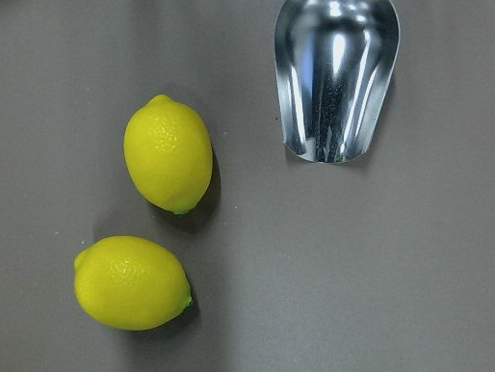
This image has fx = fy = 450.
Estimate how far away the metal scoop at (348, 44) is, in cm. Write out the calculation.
Real size ≈ 9.8 cm
Edge pixels: (274, 44), (398, 44)
Size in the image = 398 - 274 = 124 px
Depth = focal length * real size / size in the image = 450 * 9.8 / 124 = 35.6 cm
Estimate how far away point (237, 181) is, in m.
0.387
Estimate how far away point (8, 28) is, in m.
0.395
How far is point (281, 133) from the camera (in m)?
0.387
